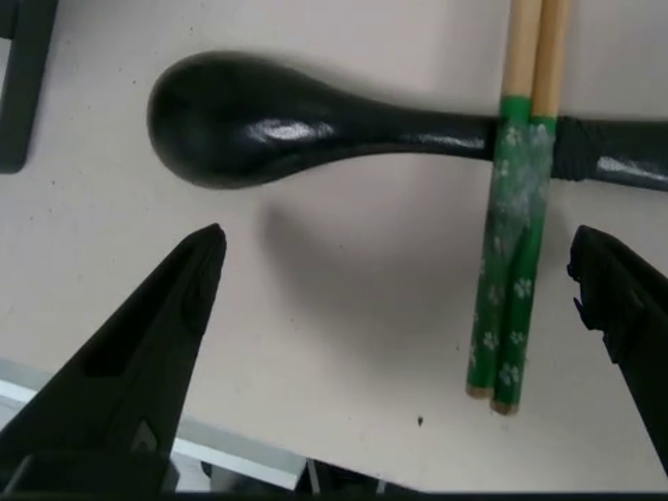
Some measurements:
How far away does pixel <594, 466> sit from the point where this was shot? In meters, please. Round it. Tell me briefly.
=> About 0.14m from the camera.
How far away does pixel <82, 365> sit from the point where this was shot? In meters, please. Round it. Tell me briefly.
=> About 0.08m from the camera.
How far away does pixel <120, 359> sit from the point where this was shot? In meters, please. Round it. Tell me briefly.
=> About 0.08m from the camera.
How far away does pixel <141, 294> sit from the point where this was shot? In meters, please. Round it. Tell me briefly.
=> About 0.09m from the camera.
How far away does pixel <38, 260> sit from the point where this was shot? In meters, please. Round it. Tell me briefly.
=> About 0.18m from the camera.
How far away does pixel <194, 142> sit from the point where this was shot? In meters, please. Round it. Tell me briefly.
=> About 0.13m from the camera.
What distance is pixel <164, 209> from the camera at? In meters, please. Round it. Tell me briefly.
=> Somewhere near 0.16m.
